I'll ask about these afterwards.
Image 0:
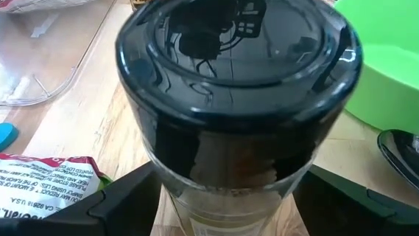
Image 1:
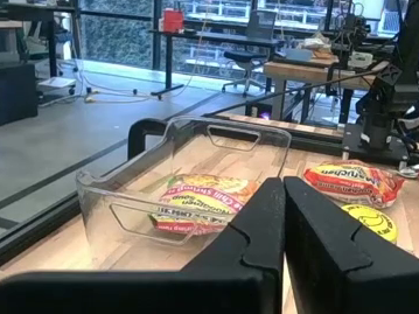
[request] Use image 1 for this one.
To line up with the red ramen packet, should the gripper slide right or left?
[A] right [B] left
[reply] A
